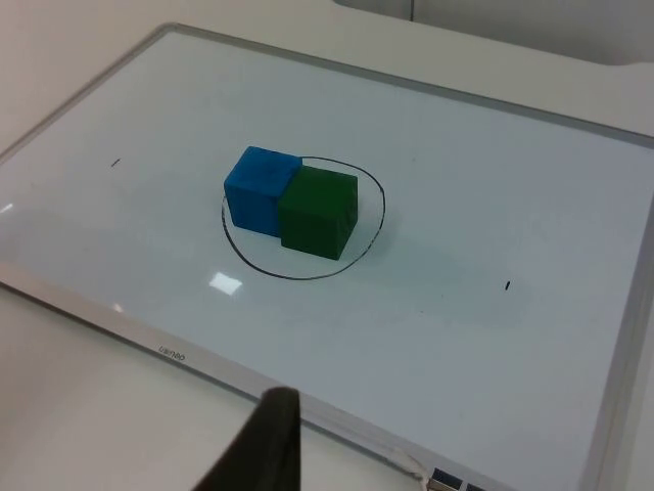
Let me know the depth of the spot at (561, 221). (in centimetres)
51.1
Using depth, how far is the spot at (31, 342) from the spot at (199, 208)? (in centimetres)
17.1
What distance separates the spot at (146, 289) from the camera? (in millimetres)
487
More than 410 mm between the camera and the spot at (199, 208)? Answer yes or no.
yes
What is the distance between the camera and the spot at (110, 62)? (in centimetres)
70.5
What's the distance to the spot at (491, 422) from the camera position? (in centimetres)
39.8
